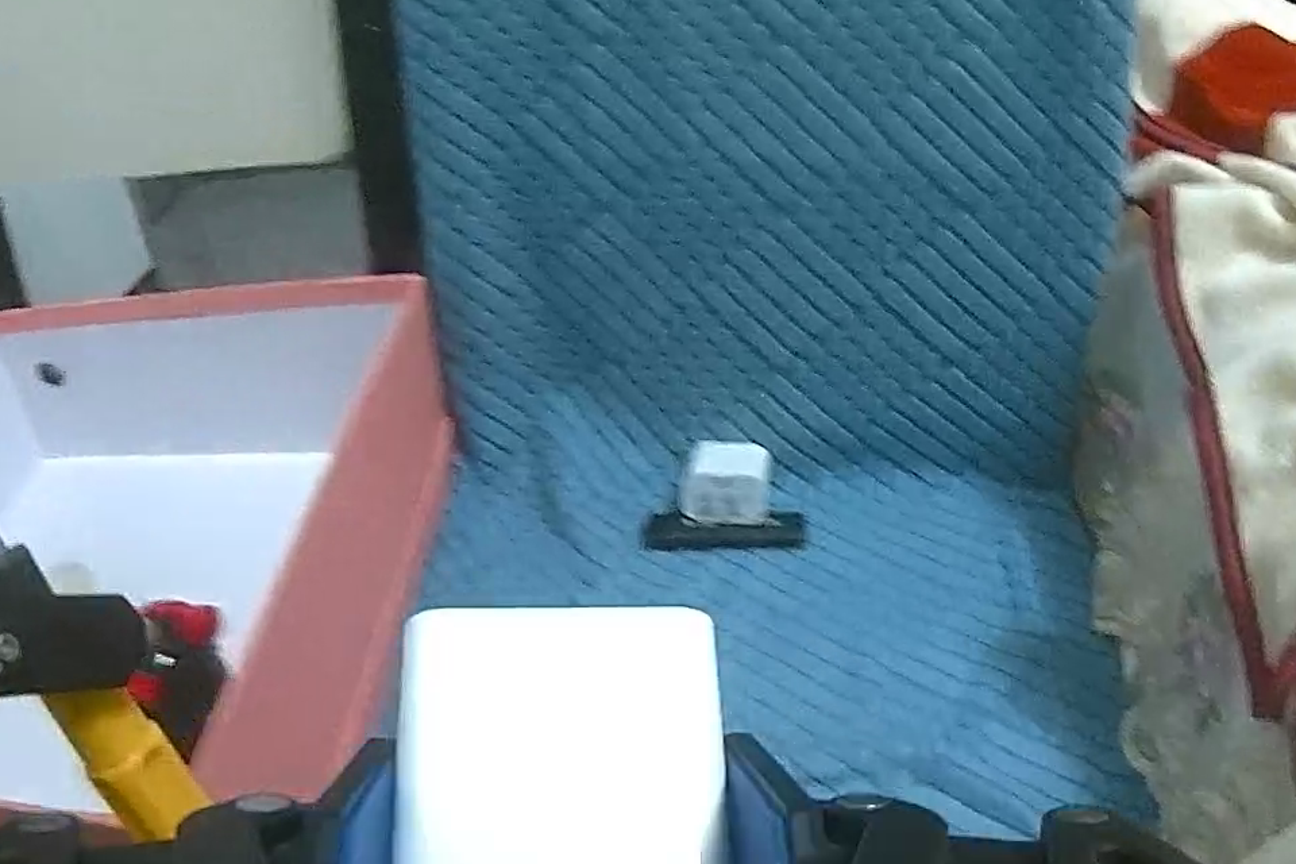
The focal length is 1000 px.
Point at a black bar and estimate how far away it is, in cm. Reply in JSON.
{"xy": [724, 533], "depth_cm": 51.1}
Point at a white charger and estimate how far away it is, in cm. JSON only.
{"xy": [556, 771], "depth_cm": 12.7}
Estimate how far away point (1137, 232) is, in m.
0.44
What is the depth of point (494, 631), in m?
0.14
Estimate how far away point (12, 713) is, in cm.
46.9
